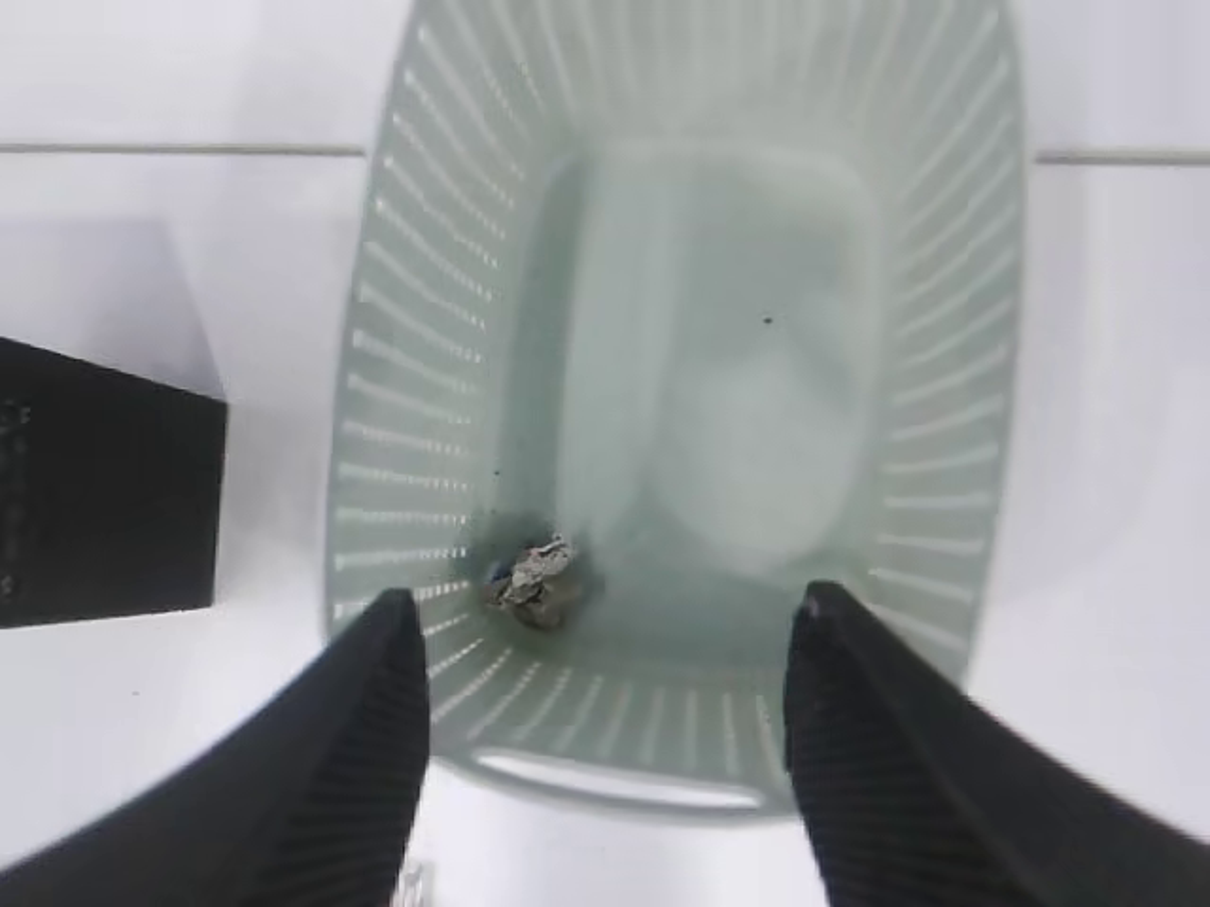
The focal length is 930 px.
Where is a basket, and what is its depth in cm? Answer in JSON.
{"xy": [437, 284], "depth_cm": 27.6}
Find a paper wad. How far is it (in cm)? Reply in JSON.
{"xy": [539, 577], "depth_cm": 29.4}
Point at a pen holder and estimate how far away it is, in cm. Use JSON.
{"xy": [95, 482], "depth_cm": 25.9}
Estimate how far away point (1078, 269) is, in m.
0.295
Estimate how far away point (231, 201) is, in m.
0.337
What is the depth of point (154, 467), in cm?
28.6
